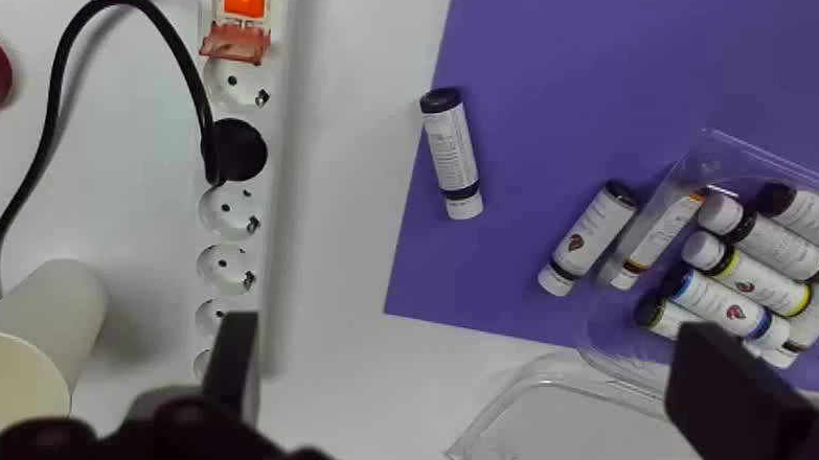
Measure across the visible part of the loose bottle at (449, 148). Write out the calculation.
Actual size ~ 8.3 cm
Endpoints: (437, 89), (465, 220)
Size in the image = sqrt((465 - 437)**2 + (220 - 89)**2) = 134 px
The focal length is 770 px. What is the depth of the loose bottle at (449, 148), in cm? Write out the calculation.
Distance from the camera = focal length * actual size / size in the image = 770 * 8.3 / 134 = 47.7 cm
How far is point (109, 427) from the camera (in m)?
0.637
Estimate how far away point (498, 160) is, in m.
0.474
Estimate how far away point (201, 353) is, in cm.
55.7
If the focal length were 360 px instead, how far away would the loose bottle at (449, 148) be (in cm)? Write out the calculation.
Distance from the camera = focal length * actual size / size in the image = 360 * 8.3 / 134 = 22.3 cm
